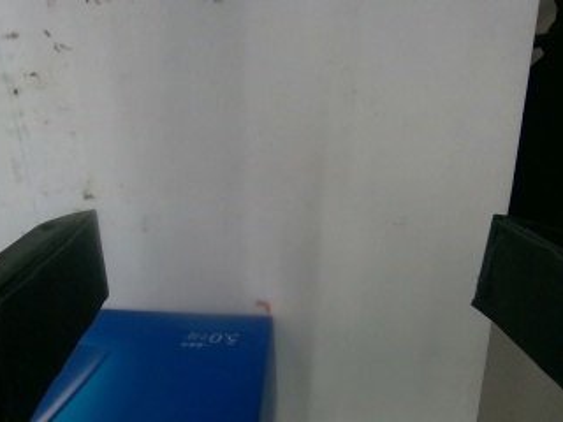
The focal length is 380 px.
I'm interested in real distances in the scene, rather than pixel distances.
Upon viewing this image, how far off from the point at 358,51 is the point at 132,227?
17.3 centimetres

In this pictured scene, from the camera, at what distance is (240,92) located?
217 millimetres

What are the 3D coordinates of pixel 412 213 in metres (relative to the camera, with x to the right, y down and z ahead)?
(0.077, 0.002, 0.233)

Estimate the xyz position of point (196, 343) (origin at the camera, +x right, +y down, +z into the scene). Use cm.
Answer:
(-5.2, 8.0, 22.7)

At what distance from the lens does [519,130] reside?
218 millimetres

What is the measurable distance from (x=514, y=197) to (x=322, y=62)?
0.248m

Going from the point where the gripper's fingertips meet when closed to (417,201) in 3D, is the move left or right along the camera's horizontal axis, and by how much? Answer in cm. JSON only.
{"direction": "right", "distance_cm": 7.9}

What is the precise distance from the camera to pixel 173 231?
0.798 feet

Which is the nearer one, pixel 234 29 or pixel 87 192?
pixel 234 29

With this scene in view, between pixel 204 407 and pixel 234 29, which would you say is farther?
pixel 234 29

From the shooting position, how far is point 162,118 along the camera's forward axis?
22.3 cm

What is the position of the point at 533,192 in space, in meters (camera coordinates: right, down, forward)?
(0.222, -0.016, 0.353)

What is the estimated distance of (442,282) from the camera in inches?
9.67

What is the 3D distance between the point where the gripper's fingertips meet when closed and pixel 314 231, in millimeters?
127

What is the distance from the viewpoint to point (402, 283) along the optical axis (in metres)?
0.247

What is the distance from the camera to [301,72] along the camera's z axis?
0.213 meters

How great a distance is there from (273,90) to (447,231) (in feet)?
0.434

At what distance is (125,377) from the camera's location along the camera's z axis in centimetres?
19.8

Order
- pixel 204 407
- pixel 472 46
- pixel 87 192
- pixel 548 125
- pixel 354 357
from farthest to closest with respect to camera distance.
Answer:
pixel 548 125
pixel 354 357
pixel 87 192
pixel 472 46
pixel 204 407

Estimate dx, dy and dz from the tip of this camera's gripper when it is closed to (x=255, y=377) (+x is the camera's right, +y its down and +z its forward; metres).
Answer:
(-0.014, 0.080, 0.086)

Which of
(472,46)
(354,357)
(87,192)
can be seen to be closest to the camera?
(472,46)

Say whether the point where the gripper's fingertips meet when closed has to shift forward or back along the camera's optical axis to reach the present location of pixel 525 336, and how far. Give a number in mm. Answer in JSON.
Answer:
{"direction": "back", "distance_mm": 31}

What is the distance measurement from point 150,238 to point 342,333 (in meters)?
0.143

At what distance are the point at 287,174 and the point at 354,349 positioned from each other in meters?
0.128

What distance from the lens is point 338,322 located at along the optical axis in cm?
25.7

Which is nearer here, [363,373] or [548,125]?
[363,373]

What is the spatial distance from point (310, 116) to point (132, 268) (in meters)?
0.153
